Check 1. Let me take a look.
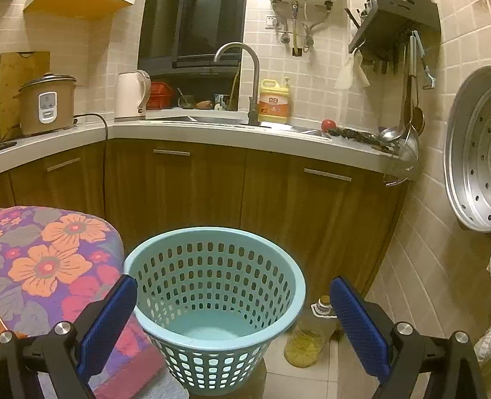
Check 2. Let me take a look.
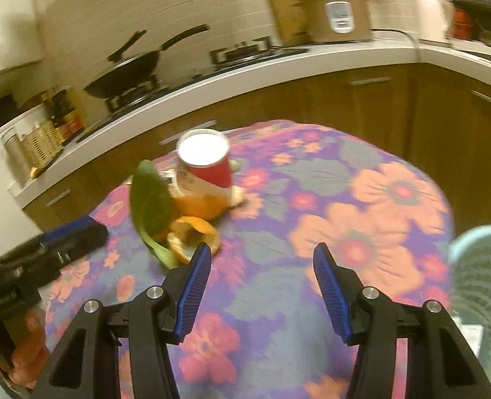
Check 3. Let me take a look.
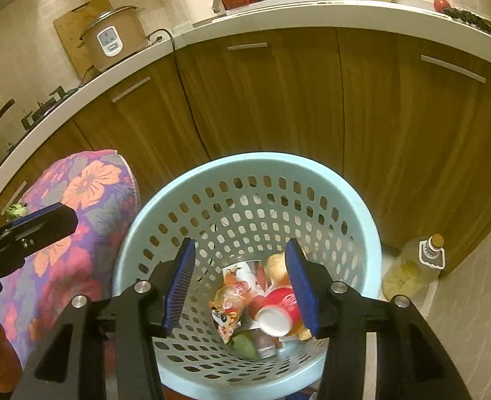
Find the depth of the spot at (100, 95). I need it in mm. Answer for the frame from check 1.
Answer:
Roughly 1097 mm.
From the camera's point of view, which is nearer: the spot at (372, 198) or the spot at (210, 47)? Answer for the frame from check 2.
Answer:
The spot at (372, 198).
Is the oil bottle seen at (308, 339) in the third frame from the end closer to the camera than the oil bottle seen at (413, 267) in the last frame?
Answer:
No.
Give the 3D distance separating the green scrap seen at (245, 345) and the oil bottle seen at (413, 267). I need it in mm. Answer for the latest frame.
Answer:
Roughly 543 mm.
